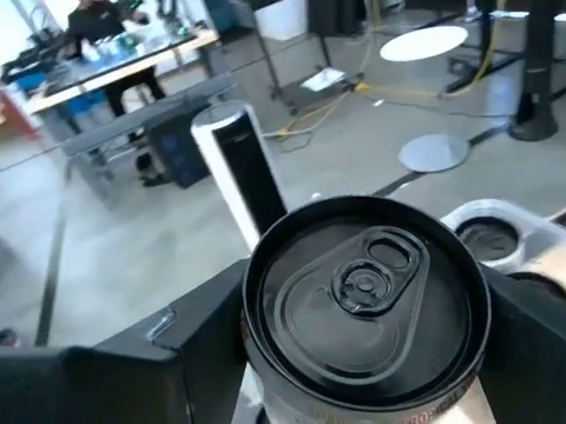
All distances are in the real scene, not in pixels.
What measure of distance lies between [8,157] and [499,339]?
536.2 cm

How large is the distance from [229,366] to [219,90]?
3.24 m

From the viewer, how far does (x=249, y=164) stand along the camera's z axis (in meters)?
1.02

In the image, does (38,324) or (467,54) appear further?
(467,54)

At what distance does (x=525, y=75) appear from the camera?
1.95 metres

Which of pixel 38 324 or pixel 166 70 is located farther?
pixel 166 70

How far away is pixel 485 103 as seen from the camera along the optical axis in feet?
8.77

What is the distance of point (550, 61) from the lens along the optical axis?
6.066 feet

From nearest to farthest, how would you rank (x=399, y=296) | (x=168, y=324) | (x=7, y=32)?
1. (x=168, y=324)
2. (x=399, y=296)
3. (x=7, y=32)

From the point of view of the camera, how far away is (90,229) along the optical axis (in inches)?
118.24

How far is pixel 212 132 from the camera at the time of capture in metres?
1.03

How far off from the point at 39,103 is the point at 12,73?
1.28m

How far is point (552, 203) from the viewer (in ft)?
5.53

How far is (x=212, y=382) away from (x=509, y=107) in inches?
117.72

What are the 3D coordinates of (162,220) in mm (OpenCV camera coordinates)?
(-841, 63, 2761)

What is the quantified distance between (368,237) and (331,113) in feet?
11.32

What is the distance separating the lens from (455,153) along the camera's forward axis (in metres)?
2.28

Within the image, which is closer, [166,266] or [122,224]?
[166,266]

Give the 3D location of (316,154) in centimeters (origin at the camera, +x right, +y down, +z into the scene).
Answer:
(25.9, -43.0, 287.4)

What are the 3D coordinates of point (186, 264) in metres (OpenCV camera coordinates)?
(-0.549, 0.304, 2.257)

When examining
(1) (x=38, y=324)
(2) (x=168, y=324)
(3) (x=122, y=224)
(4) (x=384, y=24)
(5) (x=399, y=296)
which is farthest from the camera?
(4) (x=384, y=24)

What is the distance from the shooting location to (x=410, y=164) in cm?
235.6

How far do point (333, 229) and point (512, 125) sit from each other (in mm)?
2642
